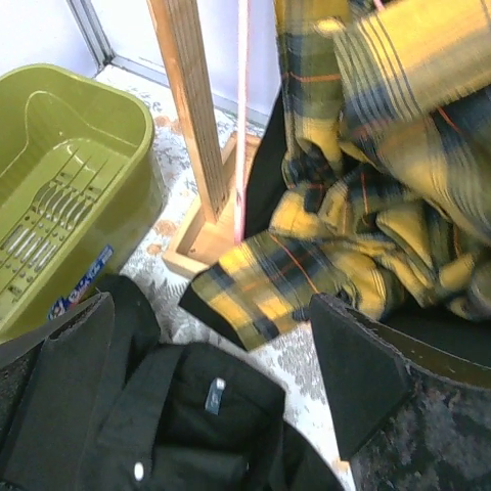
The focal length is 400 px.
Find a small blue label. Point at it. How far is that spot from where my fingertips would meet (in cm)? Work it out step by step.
Where the fingertips would meet: pixel (211, 300), depth ≈ 14.9 cm
Small blue label: pixel (213, 401), depth ≈ 45.9 cm
Forward = object depth − fingertip depth = 45.9 − 14.9 = 31.0 cm
Right of the fingertips ≈ 0.1 cm
Down from the fingertips ≈ 15.5 cm
Total distance = √(forward² + right² + down²) = √(31.0² + 0.1² + 15.5²) = 34.7 cm
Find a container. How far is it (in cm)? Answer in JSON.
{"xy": [33, 196], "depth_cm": 65.3}
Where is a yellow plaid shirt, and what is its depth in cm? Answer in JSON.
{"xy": [417, 89], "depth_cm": 18.5}
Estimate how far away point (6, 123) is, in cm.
60.2
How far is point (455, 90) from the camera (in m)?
0.180
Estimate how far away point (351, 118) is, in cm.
19.8
